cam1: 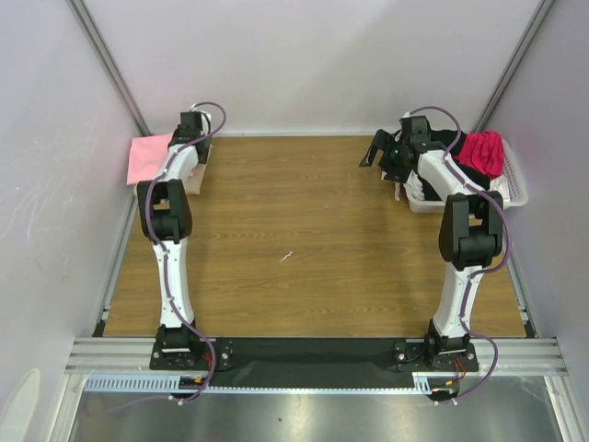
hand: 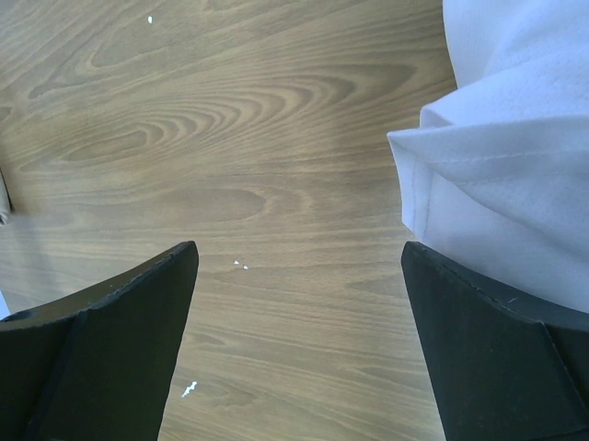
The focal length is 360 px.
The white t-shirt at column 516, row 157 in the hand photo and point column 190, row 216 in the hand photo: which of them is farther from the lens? I'd go with point column 190, row 216 in the hand photo.
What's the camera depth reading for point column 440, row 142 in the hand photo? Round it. Its depth is about 0.09 m.
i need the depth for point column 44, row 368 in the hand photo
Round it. Roughly 0.06 m.
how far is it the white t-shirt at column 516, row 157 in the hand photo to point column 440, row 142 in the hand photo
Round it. About 0.02 m, straight-line.
